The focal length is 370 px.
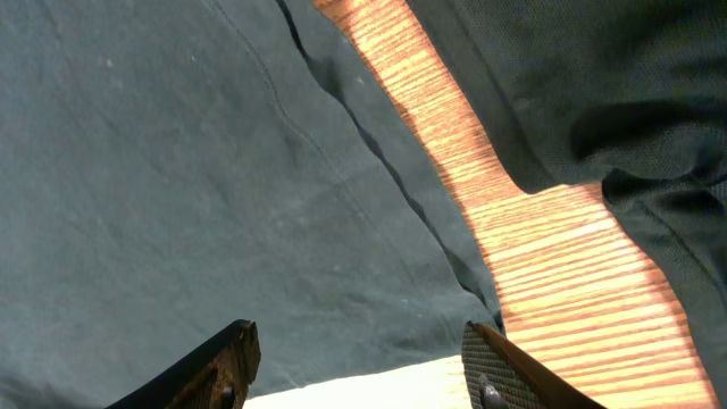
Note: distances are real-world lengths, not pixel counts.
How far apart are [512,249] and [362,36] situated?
0.364 ft

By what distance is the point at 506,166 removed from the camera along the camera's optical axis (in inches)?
5.42

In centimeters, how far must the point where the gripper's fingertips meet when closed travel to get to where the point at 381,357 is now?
13.4

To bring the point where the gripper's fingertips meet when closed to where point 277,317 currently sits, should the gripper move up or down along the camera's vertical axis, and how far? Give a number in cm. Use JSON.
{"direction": "down", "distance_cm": 3.3}

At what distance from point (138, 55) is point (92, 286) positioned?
0.543ft

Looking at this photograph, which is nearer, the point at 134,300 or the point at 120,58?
the point at 120,58

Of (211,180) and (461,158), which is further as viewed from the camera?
(211,180)

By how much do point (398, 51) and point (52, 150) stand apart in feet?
0.619

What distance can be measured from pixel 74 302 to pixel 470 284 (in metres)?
0.265

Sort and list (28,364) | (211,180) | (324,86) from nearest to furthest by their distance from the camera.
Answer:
(324,86) → (211,180) → (28,364)

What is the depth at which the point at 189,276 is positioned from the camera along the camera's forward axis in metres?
0.217

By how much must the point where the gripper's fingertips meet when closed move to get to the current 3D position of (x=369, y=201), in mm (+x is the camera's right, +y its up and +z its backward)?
(5, 36, -74)

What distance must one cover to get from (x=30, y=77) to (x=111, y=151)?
0.048 m

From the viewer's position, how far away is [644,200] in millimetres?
133

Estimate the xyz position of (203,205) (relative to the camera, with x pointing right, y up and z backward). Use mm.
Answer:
(-81, -1, -190)

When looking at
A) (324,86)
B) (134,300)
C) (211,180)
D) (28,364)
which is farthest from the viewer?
(28,364)

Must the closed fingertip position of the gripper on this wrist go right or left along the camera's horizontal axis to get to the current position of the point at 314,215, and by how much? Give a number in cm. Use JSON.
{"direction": "left", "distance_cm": 2.2}

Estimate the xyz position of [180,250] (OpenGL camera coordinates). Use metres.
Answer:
(-0.103, -0.027, -0.209)

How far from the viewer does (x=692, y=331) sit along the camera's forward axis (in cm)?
16.4

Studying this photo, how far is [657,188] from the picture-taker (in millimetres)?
125

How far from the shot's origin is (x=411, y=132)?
0.151 metres

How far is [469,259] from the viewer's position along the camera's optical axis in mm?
173

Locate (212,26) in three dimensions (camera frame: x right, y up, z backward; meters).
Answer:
(-0.059, 0.071, -0.147)

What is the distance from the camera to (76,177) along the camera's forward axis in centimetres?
20.0

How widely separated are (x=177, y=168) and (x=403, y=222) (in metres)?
0.115

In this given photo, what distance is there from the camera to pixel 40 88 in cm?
17.7
